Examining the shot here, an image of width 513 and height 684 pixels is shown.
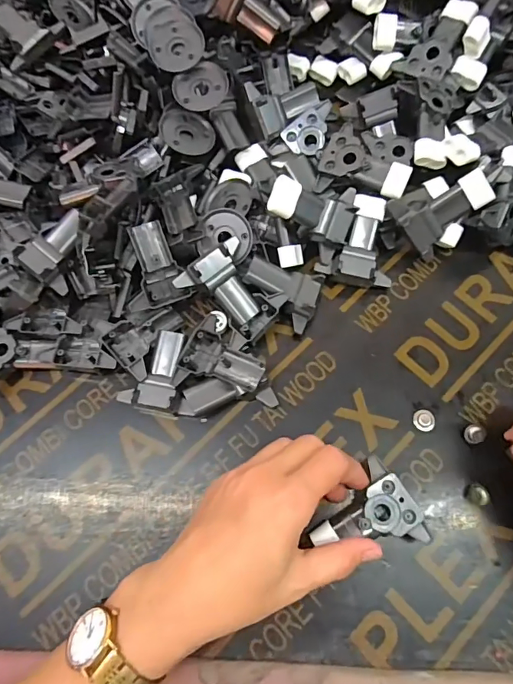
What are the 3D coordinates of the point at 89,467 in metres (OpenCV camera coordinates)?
(-0.117, 0.088, 0.317)

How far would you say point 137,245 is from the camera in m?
0.33

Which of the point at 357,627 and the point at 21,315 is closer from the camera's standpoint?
the point at 357,627

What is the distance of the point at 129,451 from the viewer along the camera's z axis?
12.52 inches

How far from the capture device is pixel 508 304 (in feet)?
1.12

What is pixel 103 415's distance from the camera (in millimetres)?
328

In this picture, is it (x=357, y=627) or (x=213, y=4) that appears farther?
(x=213, y=4)

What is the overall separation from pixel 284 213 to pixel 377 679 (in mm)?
294

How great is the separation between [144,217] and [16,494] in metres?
0.22

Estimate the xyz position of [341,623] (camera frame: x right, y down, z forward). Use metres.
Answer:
(0.052, 0.173, 0.277)

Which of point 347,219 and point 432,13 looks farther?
point 432,13

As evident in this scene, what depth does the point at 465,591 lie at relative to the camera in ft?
0.92

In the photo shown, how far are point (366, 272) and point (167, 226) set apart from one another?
0.492 feet

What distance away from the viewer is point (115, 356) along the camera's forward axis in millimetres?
326

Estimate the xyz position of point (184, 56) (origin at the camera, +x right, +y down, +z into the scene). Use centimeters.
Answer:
(-5.7, -22.4, 35.3)

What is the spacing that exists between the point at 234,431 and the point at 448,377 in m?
0.16

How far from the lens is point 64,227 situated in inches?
13.30

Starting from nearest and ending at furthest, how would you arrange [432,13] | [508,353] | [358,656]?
[358,656], [508,353], [432,13]

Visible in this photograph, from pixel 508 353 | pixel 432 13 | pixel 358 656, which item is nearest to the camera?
pixel 358 656

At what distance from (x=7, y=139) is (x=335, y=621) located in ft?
1.41

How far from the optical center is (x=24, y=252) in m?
0.33

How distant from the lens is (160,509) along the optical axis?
0.999ft

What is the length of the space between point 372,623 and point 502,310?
0.774 feet
